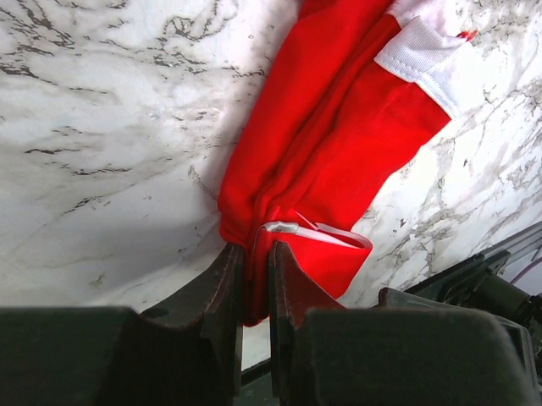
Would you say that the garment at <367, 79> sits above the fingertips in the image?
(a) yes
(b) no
a
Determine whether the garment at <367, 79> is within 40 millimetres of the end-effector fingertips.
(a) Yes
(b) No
b
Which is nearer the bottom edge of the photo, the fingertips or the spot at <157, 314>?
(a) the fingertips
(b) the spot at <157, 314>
b
